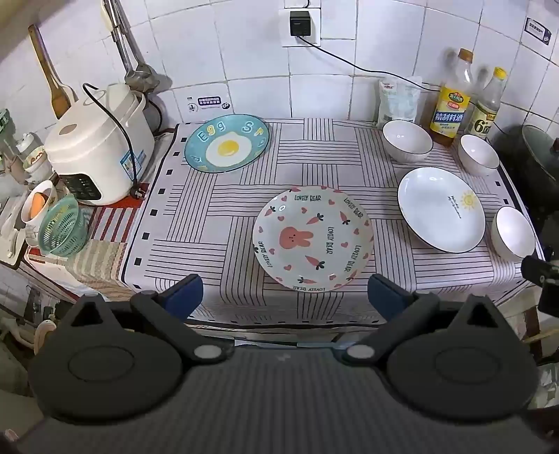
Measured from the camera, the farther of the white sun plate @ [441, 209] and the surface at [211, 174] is the surface at [211, 174].
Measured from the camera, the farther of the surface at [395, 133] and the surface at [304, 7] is the surface at [395, 133].
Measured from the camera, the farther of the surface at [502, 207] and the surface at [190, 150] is the surface at [190, 150].
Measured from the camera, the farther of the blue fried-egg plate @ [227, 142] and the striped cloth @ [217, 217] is the blue fried-egg plate.
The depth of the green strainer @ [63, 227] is 45.5 cm.
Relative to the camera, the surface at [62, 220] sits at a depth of 46.0 cm.
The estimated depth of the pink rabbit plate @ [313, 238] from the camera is 46.5 cm.
